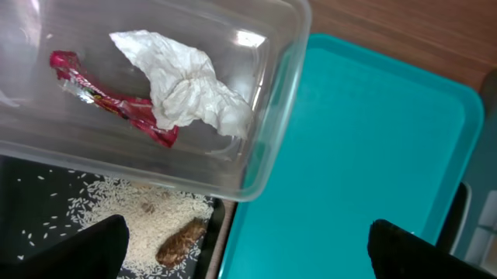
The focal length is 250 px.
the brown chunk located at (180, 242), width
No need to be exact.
3 centimetres
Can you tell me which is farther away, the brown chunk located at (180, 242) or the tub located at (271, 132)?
The brown chunk
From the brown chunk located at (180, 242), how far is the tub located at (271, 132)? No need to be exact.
18 centimetres
